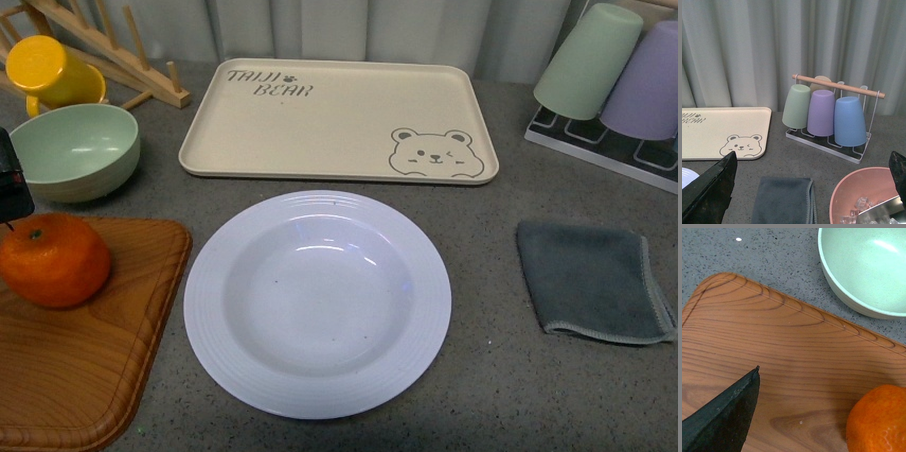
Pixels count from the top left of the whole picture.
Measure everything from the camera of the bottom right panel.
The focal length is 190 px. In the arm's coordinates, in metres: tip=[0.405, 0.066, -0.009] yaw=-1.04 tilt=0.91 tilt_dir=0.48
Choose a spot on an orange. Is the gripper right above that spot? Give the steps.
Orange: at (887, 421)
Where the gripper would land: (821, 394)
Gap right in the image ≈ 0.035 m
Gap up in the image ≈ -0.023 m
Image right, in the arm's axes = (cos(yaw), sin(yaw)) = (cos(-1.04), sin(-1.04)) = (0.506, -0.862)
Image up, in the arm's axes = (-sin(yaw), cos(yaw)) = (0.862, 0.506)
Move = gap right × image right + gap up × image up = 0.035 × (0.506, -0.862) + (-0.023) × (0.862, 0.506) = (-0.002, -0.042) m
New position = tip + move = (0.405, 0.066) + (-0.002, -0.042) = (0.403, 0.024) m
Distance to move = √((-0.002)² + (-0.042)²) = 0.042 m
Lined up (within 0.02 m)? 0.042 ≥ 0.02, so no
